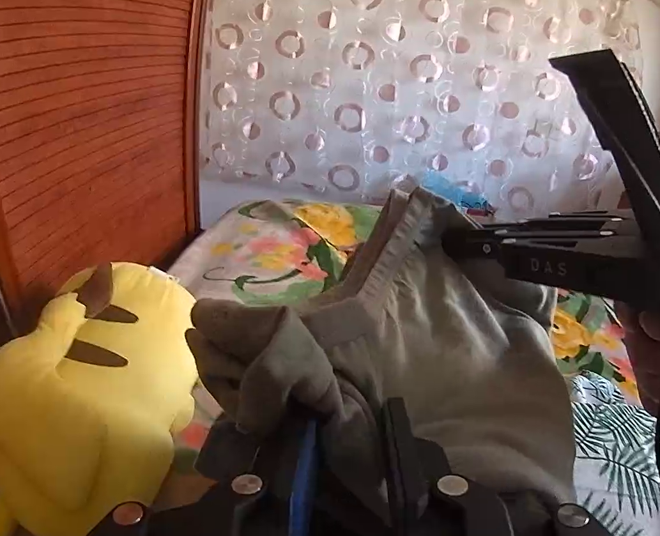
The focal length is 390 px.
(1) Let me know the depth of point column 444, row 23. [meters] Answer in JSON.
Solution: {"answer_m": 1.495}
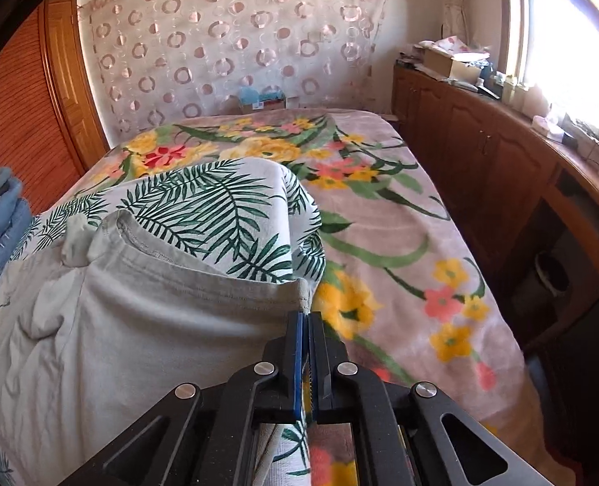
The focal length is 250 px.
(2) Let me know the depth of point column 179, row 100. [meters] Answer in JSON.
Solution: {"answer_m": 1.551}
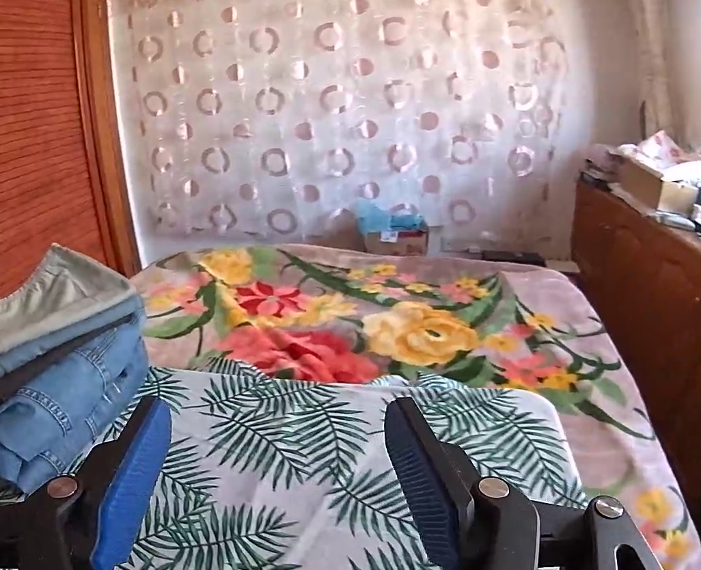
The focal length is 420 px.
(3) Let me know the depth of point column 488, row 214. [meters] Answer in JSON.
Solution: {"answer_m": 2.017}
